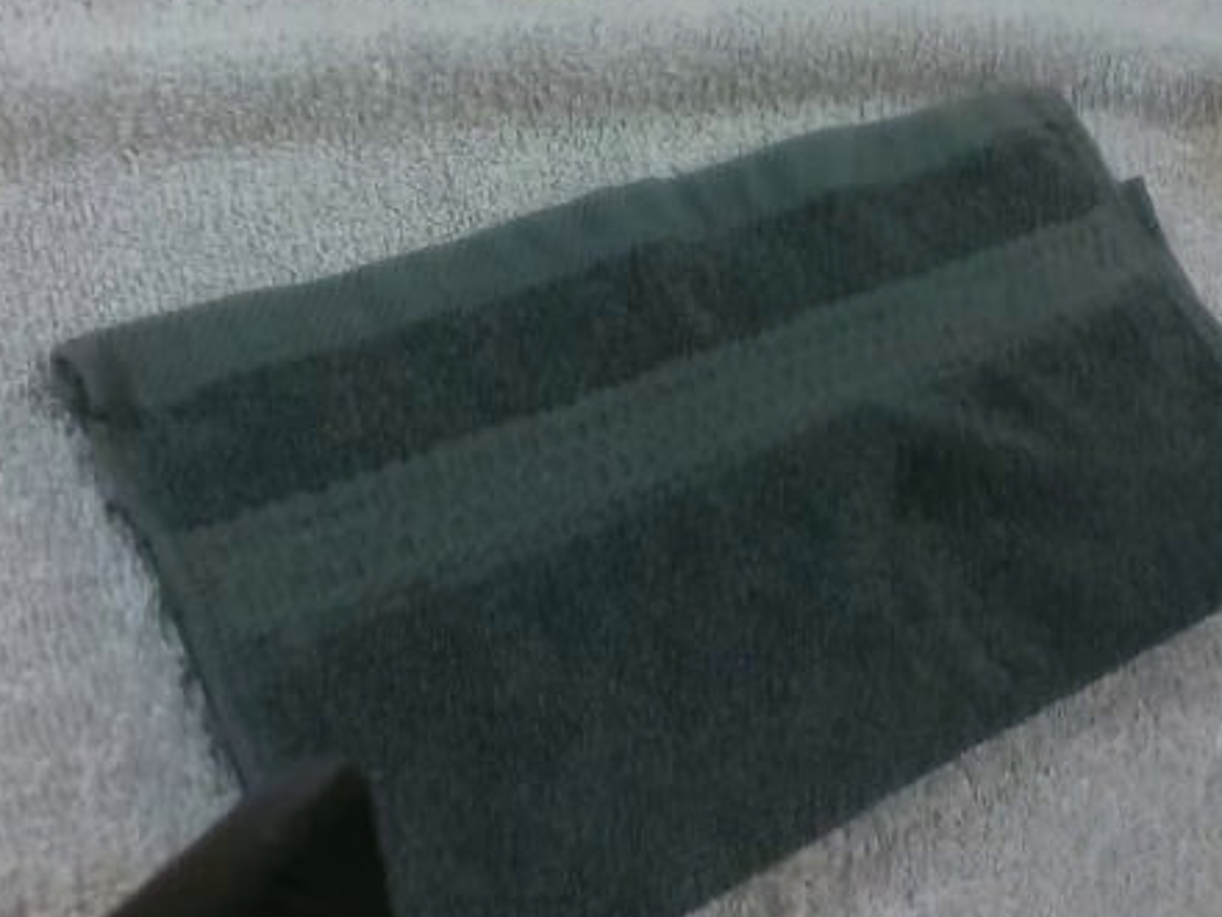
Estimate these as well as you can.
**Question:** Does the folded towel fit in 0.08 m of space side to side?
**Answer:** no

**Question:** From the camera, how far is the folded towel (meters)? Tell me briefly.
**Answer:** Maybe 0.381 m.

